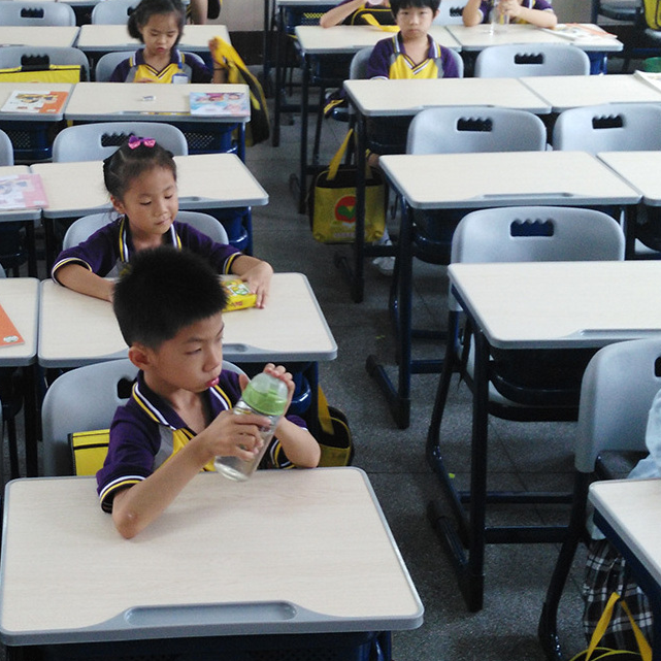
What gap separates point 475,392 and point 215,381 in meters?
0.76

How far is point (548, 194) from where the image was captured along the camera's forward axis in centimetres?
301

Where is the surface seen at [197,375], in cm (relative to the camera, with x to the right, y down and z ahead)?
(-20, 7, 170)

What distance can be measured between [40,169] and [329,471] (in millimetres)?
1740

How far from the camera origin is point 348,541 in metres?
1.62

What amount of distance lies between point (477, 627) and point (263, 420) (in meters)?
1.09

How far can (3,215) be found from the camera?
9.33 feet

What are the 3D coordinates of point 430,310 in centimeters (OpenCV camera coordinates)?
(35, -7, 393)

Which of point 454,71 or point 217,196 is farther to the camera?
point 454,71

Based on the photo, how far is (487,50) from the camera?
14.3 feet

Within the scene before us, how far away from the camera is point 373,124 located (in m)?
3.83

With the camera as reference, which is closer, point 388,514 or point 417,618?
point 417,618

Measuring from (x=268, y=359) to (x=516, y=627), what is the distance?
80 centimetres

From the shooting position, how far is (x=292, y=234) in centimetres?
464

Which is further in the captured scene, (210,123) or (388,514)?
(210,123)

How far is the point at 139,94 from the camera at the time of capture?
387 cm

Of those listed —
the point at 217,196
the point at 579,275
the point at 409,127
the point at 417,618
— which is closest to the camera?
the point at 417,618

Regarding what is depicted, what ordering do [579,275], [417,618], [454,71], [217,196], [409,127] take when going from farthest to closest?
[454,71] → [409,127] → [217,196] → [579,275] → [417,618]

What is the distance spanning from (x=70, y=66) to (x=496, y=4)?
1927 mm

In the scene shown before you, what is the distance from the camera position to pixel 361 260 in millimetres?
3916

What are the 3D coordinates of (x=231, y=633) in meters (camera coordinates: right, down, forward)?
(-0.13, 0.39, 1.46)

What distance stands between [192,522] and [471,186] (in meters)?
1.68

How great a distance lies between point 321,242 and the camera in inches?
173
